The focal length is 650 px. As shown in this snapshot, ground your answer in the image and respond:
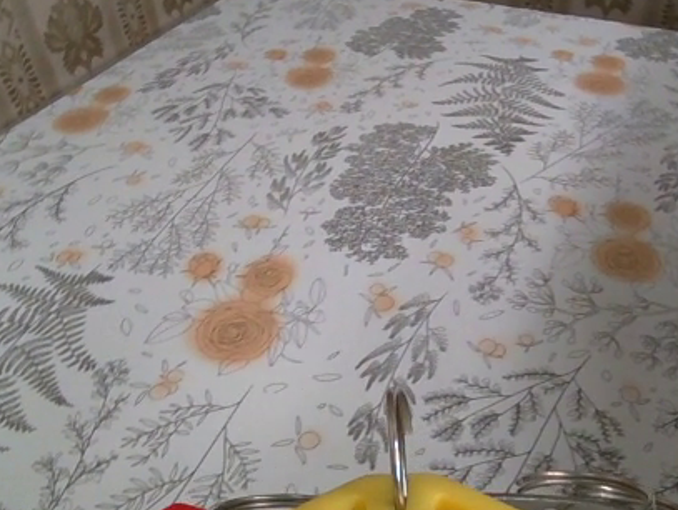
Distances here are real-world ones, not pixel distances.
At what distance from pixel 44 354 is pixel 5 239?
0.353ft

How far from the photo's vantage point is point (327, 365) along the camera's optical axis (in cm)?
31.5

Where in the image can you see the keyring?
(397, 427)

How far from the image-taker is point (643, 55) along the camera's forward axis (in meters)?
0.549

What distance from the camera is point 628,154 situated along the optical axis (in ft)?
1.434

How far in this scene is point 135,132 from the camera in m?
0.494

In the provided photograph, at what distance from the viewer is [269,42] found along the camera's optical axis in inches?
23.76

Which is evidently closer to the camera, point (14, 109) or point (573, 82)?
point (573, 82)

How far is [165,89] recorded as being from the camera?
0.546 metres

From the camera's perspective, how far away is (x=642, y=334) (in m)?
0.316

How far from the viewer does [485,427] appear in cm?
28.2

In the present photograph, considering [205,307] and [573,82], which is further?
[573,82]

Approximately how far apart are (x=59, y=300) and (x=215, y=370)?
0.350ft

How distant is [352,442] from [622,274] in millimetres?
180

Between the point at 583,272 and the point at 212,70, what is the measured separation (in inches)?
14.37

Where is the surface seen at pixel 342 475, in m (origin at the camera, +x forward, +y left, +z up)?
(0.270, -0.002, -0.092)

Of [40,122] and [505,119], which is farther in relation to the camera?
[40,122]

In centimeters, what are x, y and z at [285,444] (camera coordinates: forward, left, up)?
(28.4, 2.3, -8.3)
